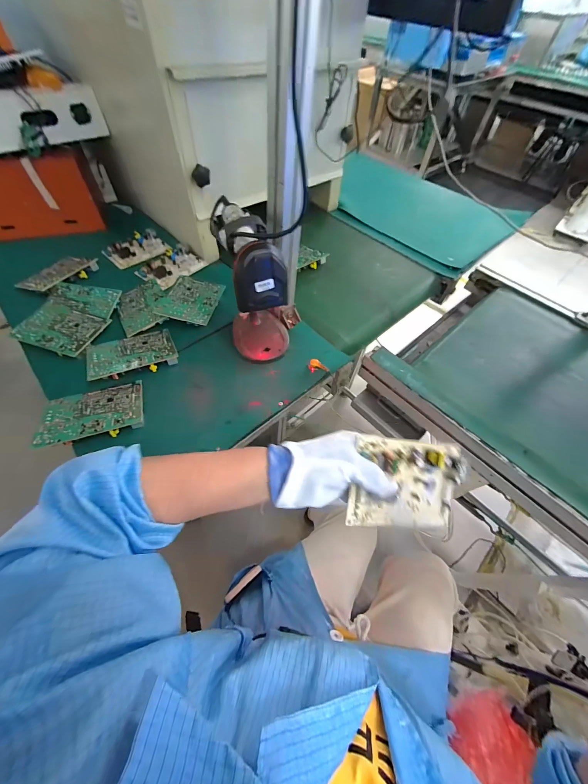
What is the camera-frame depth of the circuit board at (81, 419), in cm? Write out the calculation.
Edges: (36, 432), (143, 409)
Physical size parallel to the image plane ≈ 16.9 cm
Size in the image = √((143 - 36)² + (432 - 409)²) = 109 px
Focal length ≈ 280 px
Distance from the camera = focal length · physical size / size in the image = 280 · 16.9 / 109 = 43.4 cm
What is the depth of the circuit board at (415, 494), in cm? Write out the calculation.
Edges: (352, 485), (459, 485)
Physical size parallel to the image plane ≈ 12.2 cm
Size in the image = 459 - 352 = 107 px
Distance from the camera = focal length · physical size / size in the image = 280 · 12.2 / 107 = 31.9 cm
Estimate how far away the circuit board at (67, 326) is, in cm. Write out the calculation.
Edges: (12, 332), (109, 320)
Physical size parallel to the image plane ≈ 18.2 cm
Size in the image = √((109 - 12)² + (332 - 320)²) = 98 px
Distance from the camera = focal length · physical size / size in the image = 280 · 18.2 / 98 = 52.0 cm
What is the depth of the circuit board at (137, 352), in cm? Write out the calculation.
Edges: (86, 364), (174, 345)
Physical size parallel to the image plane ≈ 16.0 cm
Size in the image = √((174 - 86)² + (364 - 345)²) = 90 px
Distance from the camera = focal length · physical size / size in the image = 280 · 16.0 / 90 = 49.8 cm
